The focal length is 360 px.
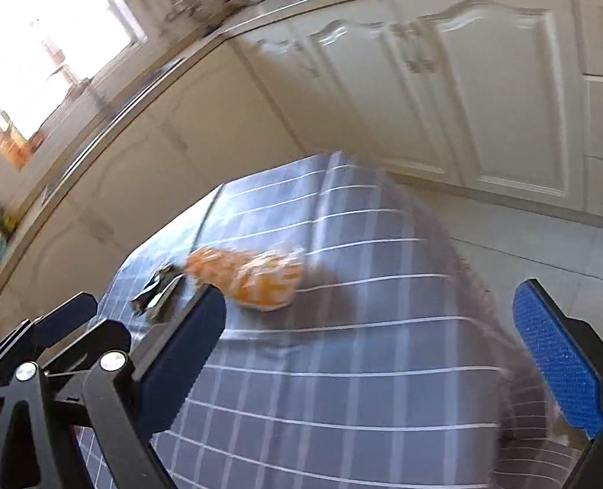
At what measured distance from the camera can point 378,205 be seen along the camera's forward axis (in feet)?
1.065

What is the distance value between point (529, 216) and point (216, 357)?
1003mm

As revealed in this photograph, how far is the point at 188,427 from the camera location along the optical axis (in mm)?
287

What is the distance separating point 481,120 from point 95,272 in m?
1.365

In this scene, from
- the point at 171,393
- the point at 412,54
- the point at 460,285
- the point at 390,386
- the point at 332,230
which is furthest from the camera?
the point at 412,54

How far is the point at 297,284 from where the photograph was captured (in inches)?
11.36

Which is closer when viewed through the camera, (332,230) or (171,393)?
(171,393)

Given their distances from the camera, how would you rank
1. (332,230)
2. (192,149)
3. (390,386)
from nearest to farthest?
(390,386)
(332,230)
(192,149)

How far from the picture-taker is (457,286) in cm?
24.4

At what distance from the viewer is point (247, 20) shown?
3.529 feet

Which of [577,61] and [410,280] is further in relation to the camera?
[577,61]

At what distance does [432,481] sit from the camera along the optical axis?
165mm

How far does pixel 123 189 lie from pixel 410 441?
1.252 meters

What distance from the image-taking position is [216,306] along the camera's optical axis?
11.2cm

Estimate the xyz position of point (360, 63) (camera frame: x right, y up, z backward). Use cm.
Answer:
(15.1, 49.8, -89.1)

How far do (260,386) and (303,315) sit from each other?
7.1 cm

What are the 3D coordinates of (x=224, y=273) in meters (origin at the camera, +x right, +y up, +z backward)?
(-0.067, -0.027, -0.312)

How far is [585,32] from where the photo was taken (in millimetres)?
394

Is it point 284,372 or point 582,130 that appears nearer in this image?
point 284,372

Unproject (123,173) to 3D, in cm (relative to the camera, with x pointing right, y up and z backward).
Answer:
(-64.8, 22.1, -115.9)

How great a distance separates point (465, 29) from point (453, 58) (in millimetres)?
89

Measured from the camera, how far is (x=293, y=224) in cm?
37.0

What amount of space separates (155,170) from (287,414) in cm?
118.0
